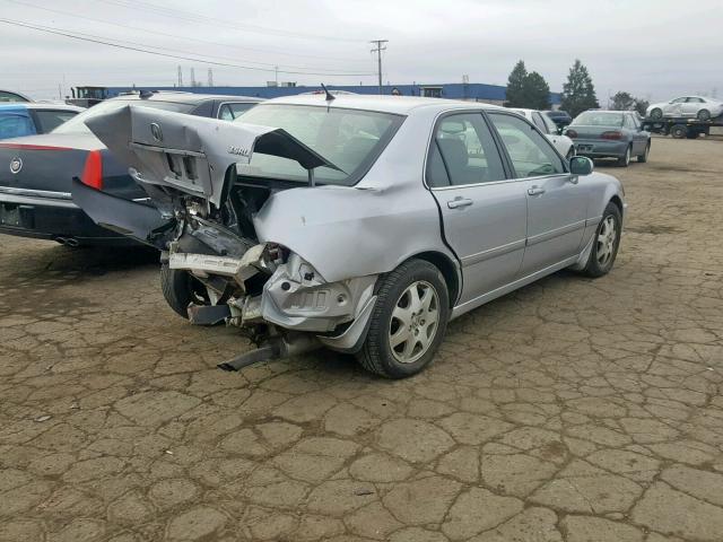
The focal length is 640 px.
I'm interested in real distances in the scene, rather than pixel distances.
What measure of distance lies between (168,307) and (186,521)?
274 cm

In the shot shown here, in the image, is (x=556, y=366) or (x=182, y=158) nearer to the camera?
(x=182, y=158)

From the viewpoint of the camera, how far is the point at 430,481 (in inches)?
110

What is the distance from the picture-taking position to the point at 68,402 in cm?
347

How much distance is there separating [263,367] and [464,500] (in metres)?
1.69

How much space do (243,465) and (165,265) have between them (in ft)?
5.74

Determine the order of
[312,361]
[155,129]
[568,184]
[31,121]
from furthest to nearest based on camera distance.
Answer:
[31,121] > [568,184] > [312,361] > [155,129]

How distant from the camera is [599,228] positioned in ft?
19.2

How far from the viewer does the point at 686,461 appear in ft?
9.77

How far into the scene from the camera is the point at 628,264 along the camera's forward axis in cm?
666

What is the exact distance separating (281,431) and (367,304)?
788mm

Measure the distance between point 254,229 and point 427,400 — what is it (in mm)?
1326

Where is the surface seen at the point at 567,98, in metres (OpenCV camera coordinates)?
(24.99, -20.88, 77.56)

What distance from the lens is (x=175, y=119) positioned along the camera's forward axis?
10.3ft

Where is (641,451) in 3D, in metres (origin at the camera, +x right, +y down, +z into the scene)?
(1.33, 0.86, 3.05)

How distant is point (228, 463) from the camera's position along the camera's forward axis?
9.53 ft

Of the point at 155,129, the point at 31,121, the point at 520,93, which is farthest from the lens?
the point at 520,93

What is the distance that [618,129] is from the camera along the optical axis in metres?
17.0

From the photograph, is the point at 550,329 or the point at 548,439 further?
the point at 550,329

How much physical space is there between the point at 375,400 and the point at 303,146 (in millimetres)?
1427

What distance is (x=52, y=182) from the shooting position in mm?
5281

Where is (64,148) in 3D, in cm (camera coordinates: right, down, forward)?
(-246, -102, 530)

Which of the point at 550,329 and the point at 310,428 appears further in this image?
the point at 550,329
